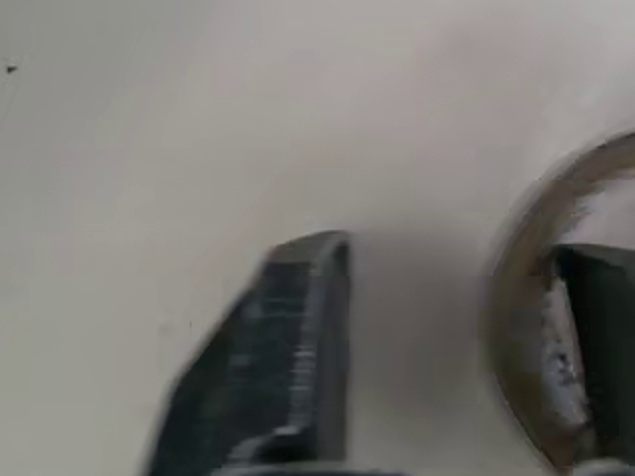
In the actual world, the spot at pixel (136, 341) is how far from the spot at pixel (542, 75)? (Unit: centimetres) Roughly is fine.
About 7 cm.
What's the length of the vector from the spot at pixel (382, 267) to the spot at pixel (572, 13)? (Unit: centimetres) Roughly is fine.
About 5 cm.
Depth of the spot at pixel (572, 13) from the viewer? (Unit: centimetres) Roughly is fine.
About 12 cm.
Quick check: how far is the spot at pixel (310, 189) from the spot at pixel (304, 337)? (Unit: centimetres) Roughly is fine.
About 4 cm.
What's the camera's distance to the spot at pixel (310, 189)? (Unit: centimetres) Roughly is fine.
About 11 cm.
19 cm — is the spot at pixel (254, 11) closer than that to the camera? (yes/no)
Yes.
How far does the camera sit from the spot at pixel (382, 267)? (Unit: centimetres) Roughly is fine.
About 11 cm.
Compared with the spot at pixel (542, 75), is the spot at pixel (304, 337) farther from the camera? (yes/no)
No.
